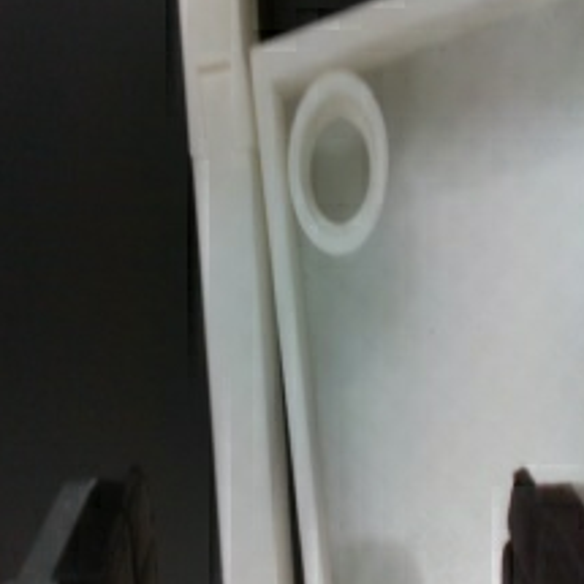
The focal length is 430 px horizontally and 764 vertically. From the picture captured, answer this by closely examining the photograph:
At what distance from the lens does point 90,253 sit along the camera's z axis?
191 mm

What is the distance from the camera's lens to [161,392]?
0.623 feet

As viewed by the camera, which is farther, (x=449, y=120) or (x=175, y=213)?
(x=175, y=213)

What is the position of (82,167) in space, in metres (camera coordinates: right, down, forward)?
(-0.091, -0.031, 0.189)

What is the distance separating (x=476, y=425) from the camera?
16.6 centimetres

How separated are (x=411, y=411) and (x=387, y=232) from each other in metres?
0.04

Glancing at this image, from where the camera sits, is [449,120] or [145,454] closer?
[449,120]

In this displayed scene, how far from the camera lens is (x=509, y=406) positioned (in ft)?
0.54

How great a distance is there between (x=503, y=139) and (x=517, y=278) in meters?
0.03

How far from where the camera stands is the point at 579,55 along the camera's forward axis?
0.15 m

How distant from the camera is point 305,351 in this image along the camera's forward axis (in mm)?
166

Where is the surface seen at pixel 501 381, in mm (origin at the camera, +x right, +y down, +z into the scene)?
(80, 19, 163)

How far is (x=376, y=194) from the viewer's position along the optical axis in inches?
5.57

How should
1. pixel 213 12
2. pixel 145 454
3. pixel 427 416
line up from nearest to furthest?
pixel 213 12 < pixel 427 416 < pixel 145 454

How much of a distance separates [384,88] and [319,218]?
0.04m

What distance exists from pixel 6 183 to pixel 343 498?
0.554 feet

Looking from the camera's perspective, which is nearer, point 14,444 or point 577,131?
point 577,131

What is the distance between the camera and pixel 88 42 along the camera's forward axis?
7.27 inches

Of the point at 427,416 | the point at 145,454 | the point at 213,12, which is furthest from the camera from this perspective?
the point at 145,454

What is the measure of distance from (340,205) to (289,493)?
65 mm

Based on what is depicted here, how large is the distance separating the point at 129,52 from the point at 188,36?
1.93 inches

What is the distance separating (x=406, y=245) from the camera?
0.17 m

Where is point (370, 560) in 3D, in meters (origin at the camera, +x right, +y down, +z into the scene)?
(0.032, 0.062, 0.176)
